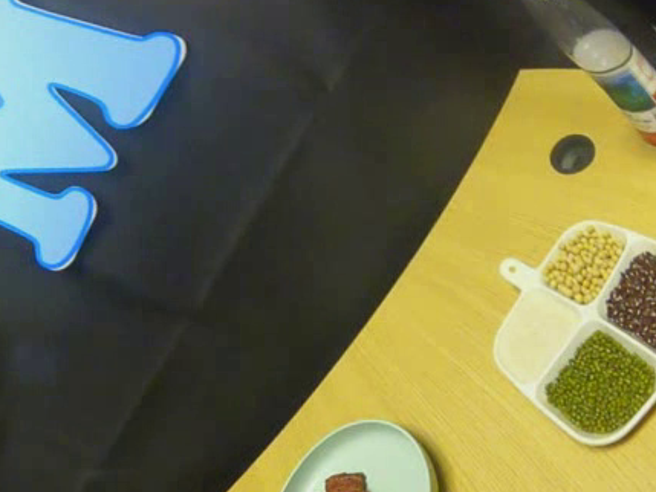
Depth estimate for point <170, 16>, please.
19.7 in
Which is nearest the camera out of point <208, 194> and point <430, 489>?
point <430, 489>
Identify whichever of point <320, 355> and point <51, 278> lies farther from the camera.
point <320, 355>
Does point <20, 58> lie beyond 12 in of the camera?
yes
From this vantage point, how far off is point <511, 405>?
13.9 in
